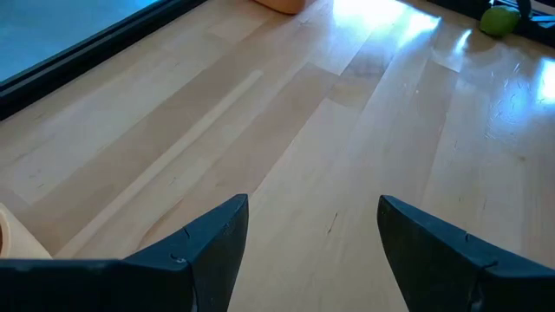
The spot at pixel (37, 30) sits 32.2 cm from the camera.
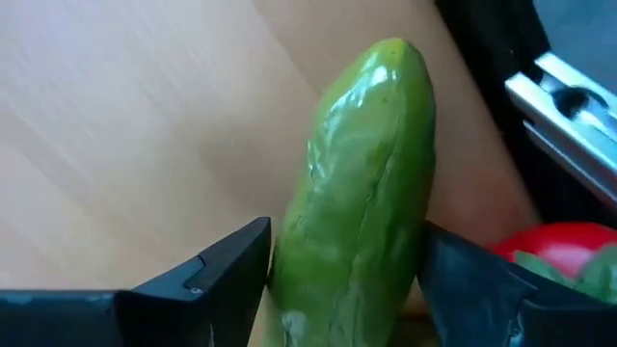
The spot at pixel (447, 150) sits 12.4 cm from the camera.
